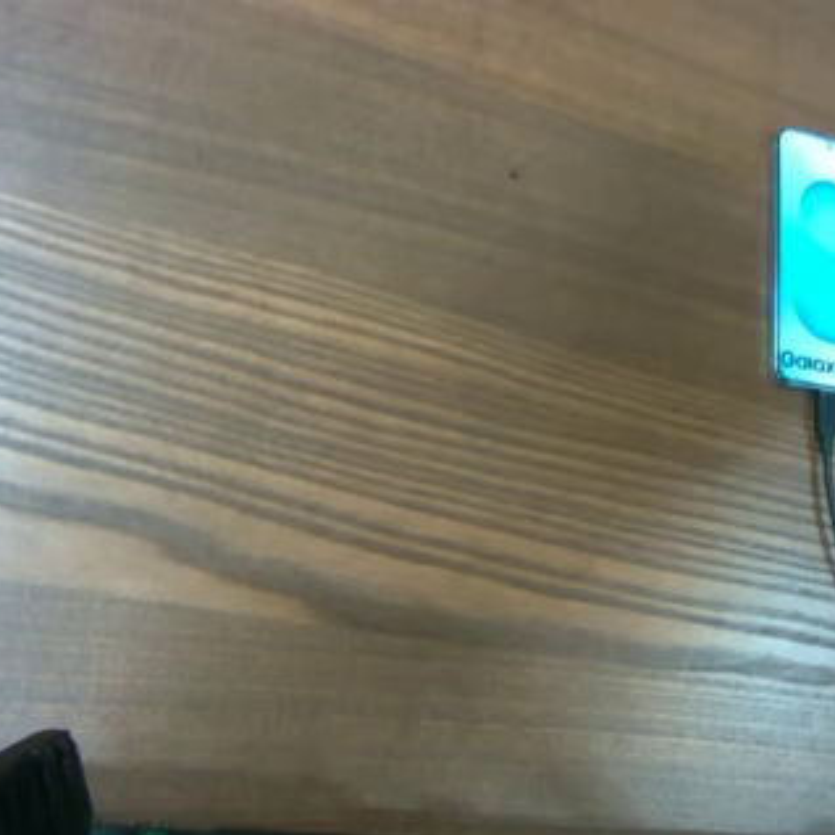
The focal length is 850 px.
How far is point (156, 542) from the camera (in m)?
0.34
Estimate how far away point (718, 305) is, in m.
0.44
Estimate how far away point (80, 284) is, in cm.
34.2
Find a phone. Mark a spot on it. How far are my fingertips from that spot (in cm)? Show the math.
Where the fingertips would meet: at (498, 776), depth ≈ 9.5 cm
Phone: at (828, 171), depth ≈ 47.1 cm
Ahead = object depth − fingertip depth = 47.1 − 9.5 = 37.6 cm
Right of the fingertips ≈ 18.0 cm
Down from the fingertips ≈ -20.2 cm
Total distance = √(ahead² + right² + down²) = √(37.6² + 18.0² + (-20.2)²) = 46.3 cm
